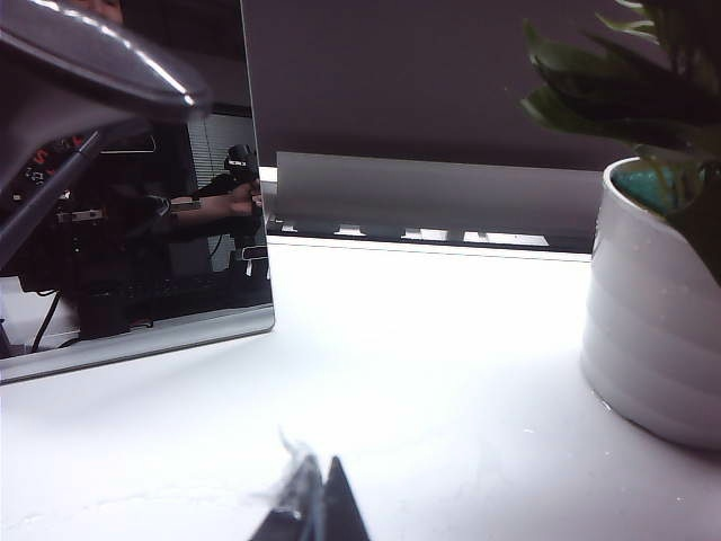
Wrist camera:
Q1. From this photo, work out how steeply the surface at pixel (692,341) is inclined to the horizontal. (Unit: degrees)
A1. 78

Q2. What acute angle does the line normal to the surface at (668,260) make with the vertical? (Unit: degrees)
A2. 79

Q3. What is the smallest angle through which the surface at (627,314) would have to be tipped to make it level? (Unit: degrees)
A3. 79

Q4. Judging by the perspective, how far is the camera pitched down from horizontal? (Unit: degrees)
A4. 30

